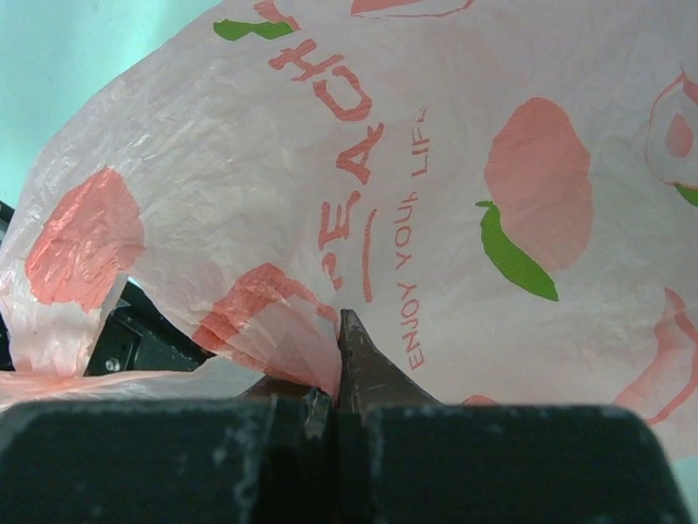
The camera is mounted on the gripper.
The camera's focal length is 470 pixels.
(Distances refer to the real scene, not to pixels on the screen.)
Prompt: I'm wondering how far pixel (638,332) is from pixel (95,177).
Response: That's roughly 28.5 cm.

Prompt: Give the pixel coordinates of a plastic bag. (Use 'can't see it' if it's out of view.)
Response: (528,164)

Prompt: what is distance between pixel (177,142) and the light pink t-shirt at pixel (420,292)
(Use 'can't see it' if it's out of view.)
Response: can't see it

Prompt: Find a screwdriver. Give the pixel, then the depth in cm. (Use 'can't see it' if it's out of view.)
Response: can't see it

